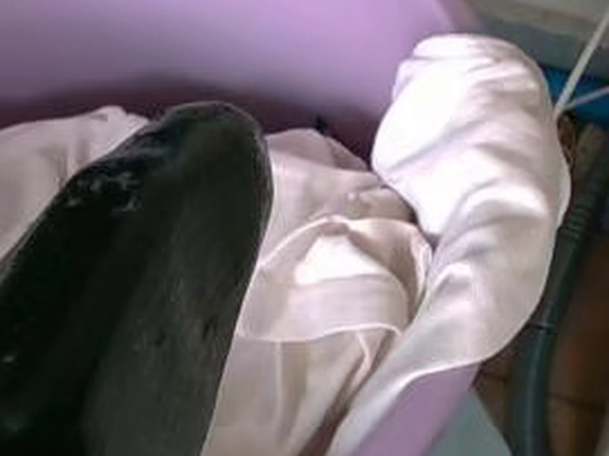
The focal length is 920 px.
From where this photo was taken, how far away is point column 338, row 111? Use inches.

Around 17.9 in.

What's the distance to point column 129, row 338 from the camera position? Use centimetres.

7.0 cm.

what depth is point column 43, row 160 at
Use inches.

Around 16.6 in.

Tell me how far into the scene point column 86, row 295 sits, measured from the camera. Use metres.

Close to 0.068 m.

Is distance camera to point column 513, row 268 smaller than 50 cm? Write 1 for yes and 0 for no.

1

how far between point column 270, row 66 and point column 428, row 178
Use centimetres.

approx 17.4 cm

